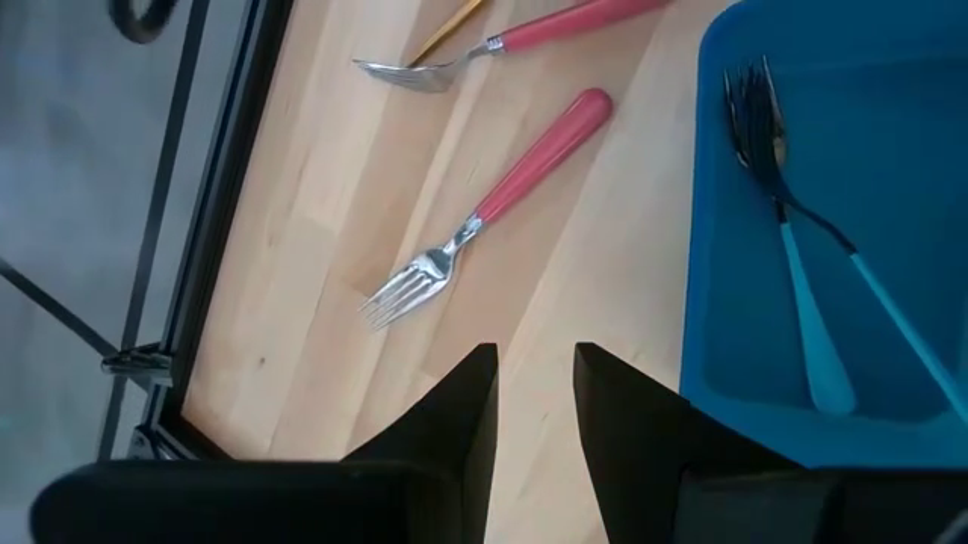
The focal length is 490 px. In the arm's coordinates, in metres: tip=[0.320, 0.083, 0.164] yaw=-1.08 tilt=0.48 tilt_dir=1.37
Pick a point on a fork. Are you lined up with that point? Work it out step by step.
Fork: pixel (421, 278)
Spot straight below the gripper: (625, 296)
Offset right in the image ≈ -0.128 m
Offset up in the image ≈ 0.008 m
Image right, in the arm's axes = (cos(yaw), sin(yaw)) = (cos(-1.08), sin(-1.08)) = (0.471, -0.882)
Image up, in the arm's axes = (-sin(yaw), cos(yaw)) = (0.882, 0.471)
Move = offset right * image right + offset up * image up = -0.128 * (0.471, -0.882) + 0.008 * (0.882, 0.471) = (-0.053, 0.117) m
Target = tip + move = (0.320, 0.083) + (-0.053, 0.117) = (0.267, 0.200) m
Distance to move = sqrt((-0.053)^2 + 0.117^2) = 0.128 m
Lined up (within 0.02 m)? 0.128 >= 0.02, so no
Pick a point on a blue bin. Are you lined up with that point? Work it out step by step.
Blue bin: pixel (868, 58)
Spot straight below the gripper: (625, 296)
Offset right in the image ≈ 0.107 m
Offset up in the image ≈ 0.112 m
Image right, in the arm's axes = (cos(yaw), sin(yaw)) = (cos(-1.08), sin(-1.08)) = (0.471, -0.882)
Image up, in the arm's axes = (-sin(yaw), cos(yaw)) = (0.882, 0.471)
Move = offset right * image right + offset up * image up = 0.107 * (0.471, -0.882) + 0.112 * (0.882, 0.471) = (0.149, -0.042) m
Target = tip + move = (0.320, 0.083) + (0.149, -0.042) = (0.469, 0.041) m
Distance to move = sqrt(0.149^2 + (-0.042)^2) = 0.155 m
Lined up (within 0.02 m)? 0.155 >= 0.02, so no
